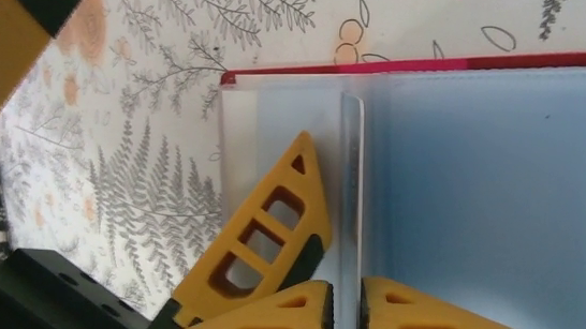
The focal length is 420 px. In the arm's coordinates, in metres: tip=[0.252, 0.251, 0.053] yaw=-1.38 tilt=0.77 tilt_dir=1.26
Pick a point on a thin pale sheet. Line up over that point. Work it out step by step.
Thin pale sheet: at (361, 170)
Where the gripper would land: (424, 255)
Offset right in the picture ≈ -0.022 m
Offset up in the picture ≈ 0.023 m
Picture right, in the arm's axes = (cos(yaw), sin(yaw)) = (cos(-1.38), sin(-1.38)) = (0.190, -0.982)
Picture up, in the arm's axes = (-sin(yaw), cos(yaw)) = (0.982, 0.190)
Move = offset right × picture right + offset up × picture up = -0.022 × (0.190, -0.982) + 0.023 × (0.982, 0.190) = (0.018, 0.026) m
New position = tip + move = (0.252, 0.251) + (0.018, 0.026) = (0.270, 0.277) m
Length of the move = √(0.018² + 0.026²) = 0.032 m
Lined up before the move (within 0.02 m)? 0.032 ≥ 0.02, so no
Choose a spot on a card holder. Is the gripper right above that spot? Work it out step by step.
Card holder: at (514, 168)
Where the gripper would land: (424, 255)
Offset right in the picture ≈ 0.024 m
Offset up in the picture ≈ 0.028 m
Picture right, in the arm's axes = (cos(yaw), sin(yaw)) = (cos(-1.38), sin(-1.38)) = (0.190, -0.982)
Picture up, in the arm's axes = (-sin(yaw), cos(yaw)) = (0.982, 0.190)
Move = offset right × picture right + offset up × picture up = 0.024 × (0.190, -0.982) + 0.028 × (0.982, 0.190) = (0.032, -0.018) m
New position = tip + move = (0.252, 0.251) + (0.032, -0.018) = (0.284, 0.233) m
Length of the move = √(0.032² + (-0.018)²) = 0.037 m
Lined up (within 0.02 m)? 0.037 ≥ 0.02, so no
